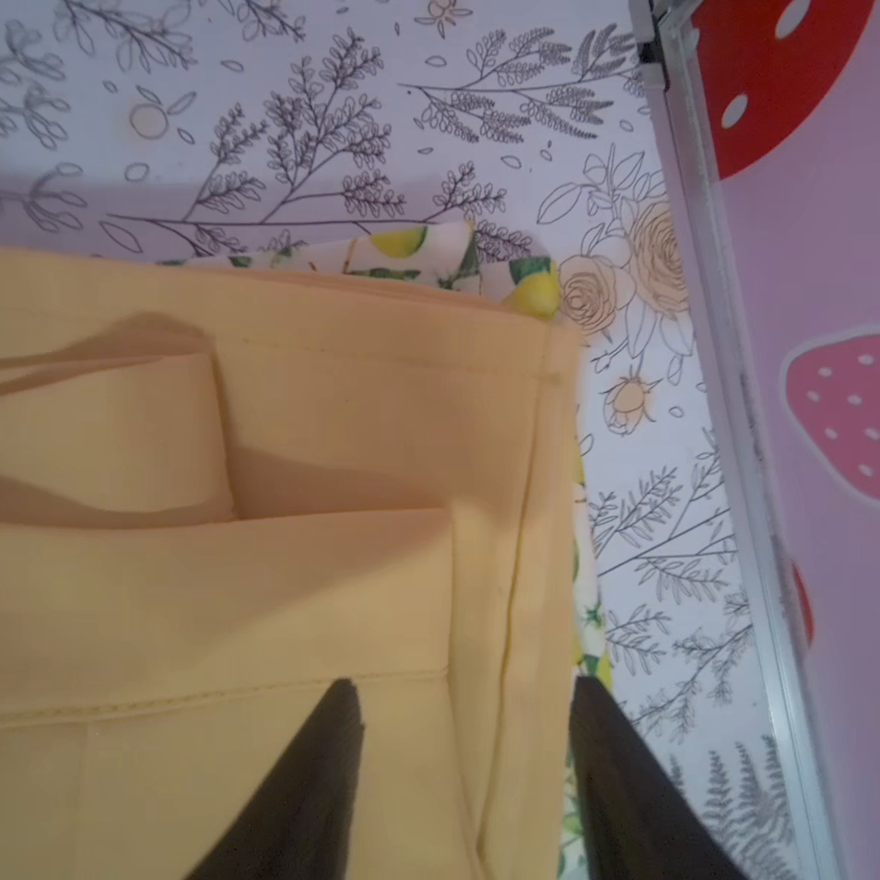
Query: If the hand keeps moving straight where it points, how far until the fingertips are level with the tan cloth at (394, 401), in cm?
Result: Looks like 5.5 centimeters.
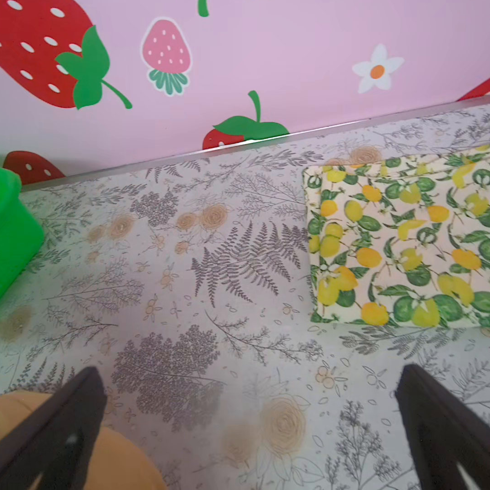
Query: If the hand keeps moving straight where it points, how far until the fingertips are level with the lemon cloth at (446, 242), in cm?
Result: Looks like 19.3 centimeters.
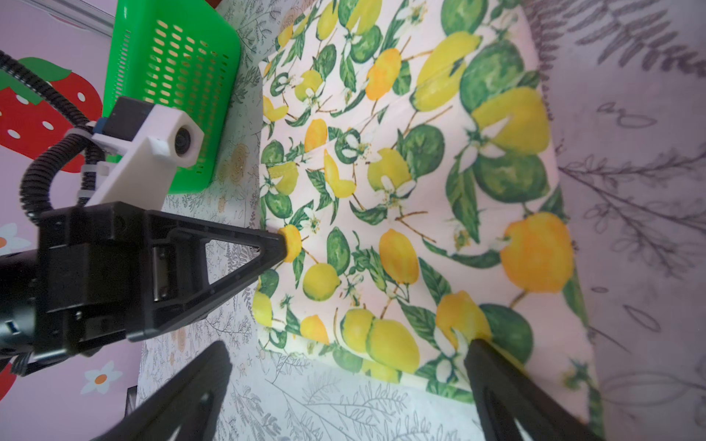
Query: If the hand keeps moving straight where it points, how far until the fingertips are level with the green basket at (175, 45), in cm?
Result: Looks like 22.3 centimeters.
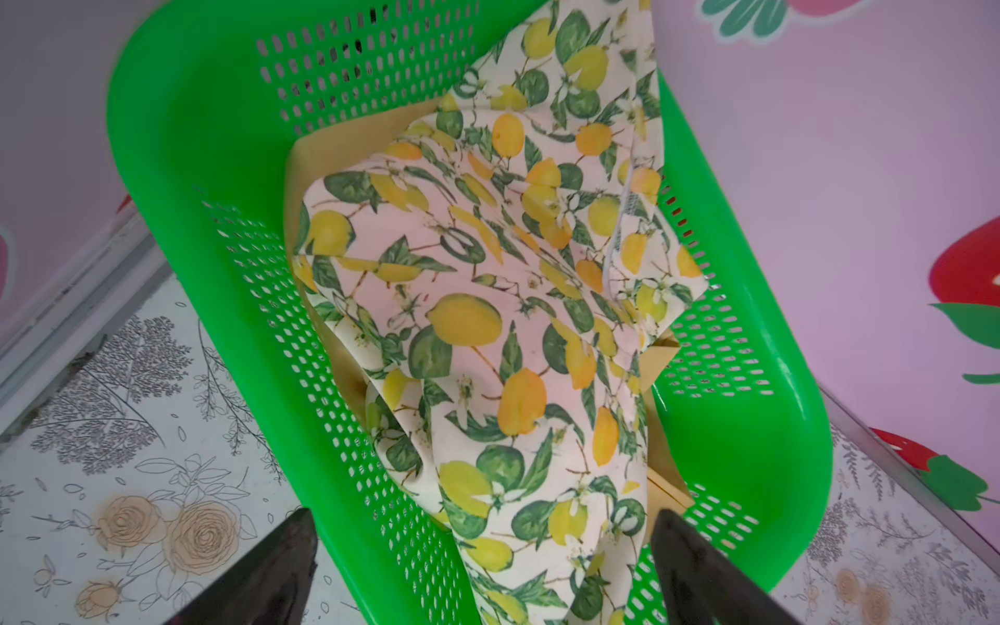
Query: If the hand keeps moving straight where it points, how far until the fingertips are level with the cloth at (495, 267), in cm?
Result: Looks like 8.1 centimeters.
